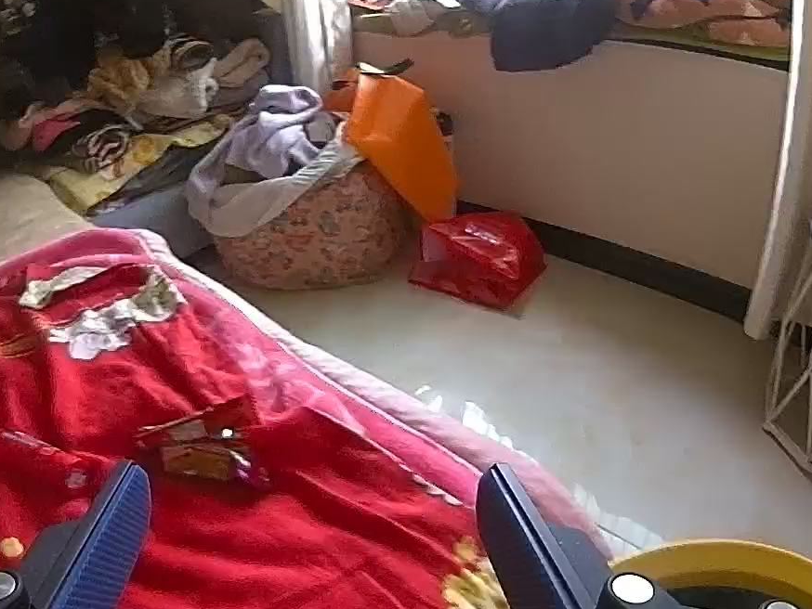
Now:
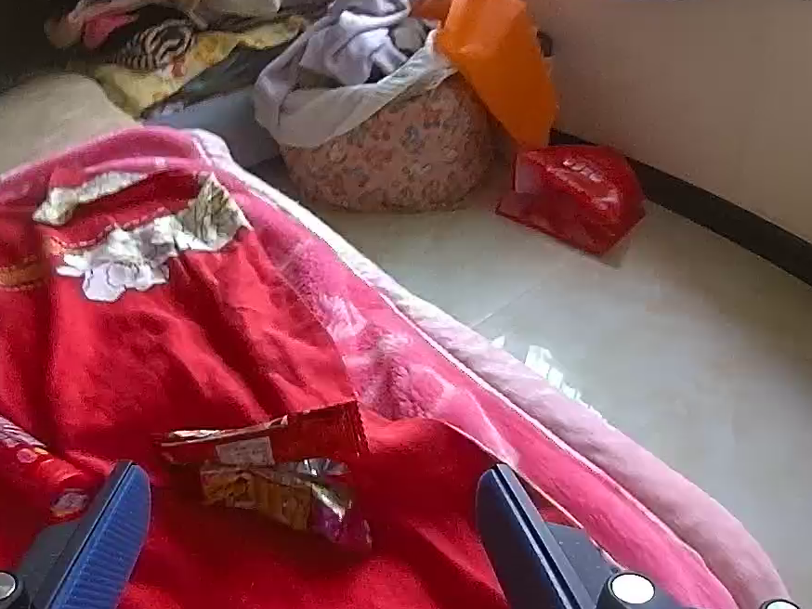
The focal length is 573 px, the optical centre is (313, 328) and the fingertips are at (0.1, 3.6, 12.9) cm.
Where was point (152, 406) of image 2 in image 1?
[127, 417]
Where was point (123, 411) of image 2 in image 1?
[108, 423]
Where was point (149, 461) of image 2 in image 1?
[128, 451]
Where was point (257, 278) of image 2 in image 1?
[192, 336]
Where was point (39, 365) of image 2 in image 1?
[43, 403]
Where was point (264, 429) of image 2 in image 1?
[197, 416]
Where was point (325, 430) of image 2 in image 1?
[231, 412]
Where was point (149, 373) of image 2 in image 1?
[123, 399]
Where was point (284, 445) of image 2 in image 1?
[209, 423]
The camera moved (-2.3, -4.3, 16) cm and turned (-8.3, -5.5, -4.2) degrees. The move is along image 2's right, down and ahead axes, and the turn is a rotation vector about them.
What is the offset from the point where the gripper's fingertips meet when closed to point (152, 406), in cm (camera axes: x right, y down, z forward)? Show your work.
In image 1: (127, 417)
Lens distortion: small
Corrected for the turn = (127, 417) rotated by (8.3, 5.5, 4.2) degrees = (185, 321)
Disparity in y = 321 - 406 = -85 px
Pixels from centre = 321 - 328 = -7 px
Depth = (focal length * move down - pixels from centre * move ahead) / disparity = (573 * (-4.3) - (-7) * 16) / (-85) = (-2463.9 - (-112)) / (-85) = -2351.9 / (-85) = 27.7 cm
Right of the camera ≈ -8.0 cm
Down from the camera ≈ 3.9 cm
From the fingertips = (right, down, depth) - fingertips = (-8.0, 3.9, 27.7) - (0.1, 3.6, 12.9) = (-8.1, 0.3, 14.8) cm
Between the fingers? no
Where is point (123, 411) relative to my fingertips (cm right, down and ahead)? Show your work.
In image 1: (108, 423)
Lens distortion: small
Corrected for the turn = (108, 423) rotated by (8.3, 5.5, 4.2) degrees = (167, 325)
Disparity in y = 325 - 411 = -86 px
Pixels from centre = 325 - 328 = -3 px
Depth = (focal length * move down - pixels from centre * move ahead) / disparity = (573 * (-4.3) - (-3) * 16) / (-86) = (-2463.9 - (-48)) / (-86) = -2415.9 / (-86) = 28.1 cm
Right of the camera ≈ -9.8 cm
Down from the camera ≈ 4.3 cm
From the fingertips = (right, down, depth) - fingertips = (-9.8, 4.3, 28.1) - (0.1, 3.6, 12.9) = (-9.9, 0.7, 15.2) cm
Between the fingers? no
